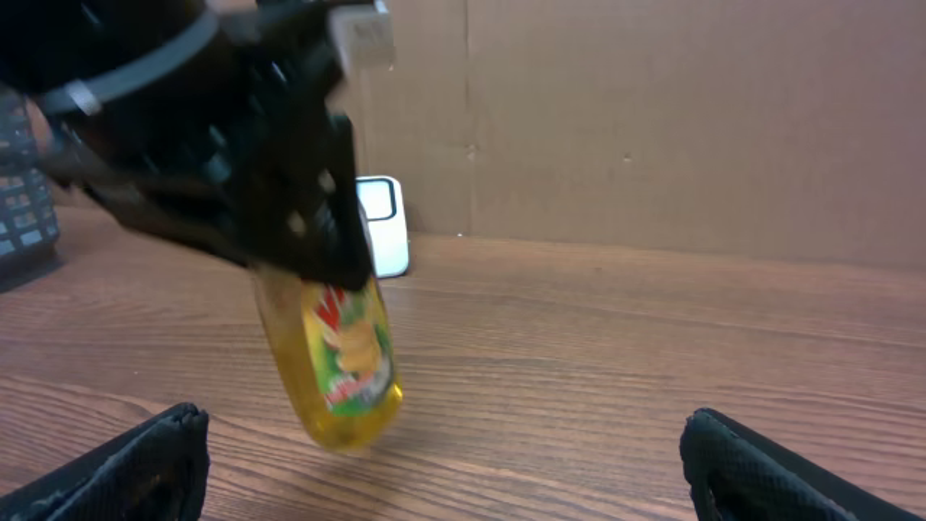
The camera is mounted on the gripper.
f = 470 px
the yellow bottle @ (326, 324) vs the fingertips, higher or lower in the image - higher
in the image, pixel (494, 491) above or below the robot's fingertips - below
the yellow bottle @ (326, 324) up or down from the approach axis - down
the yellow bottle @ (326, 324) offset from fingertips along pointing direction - 11.0 centimetres
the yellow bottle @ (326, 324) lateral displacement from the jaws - 6.1 centimetres left
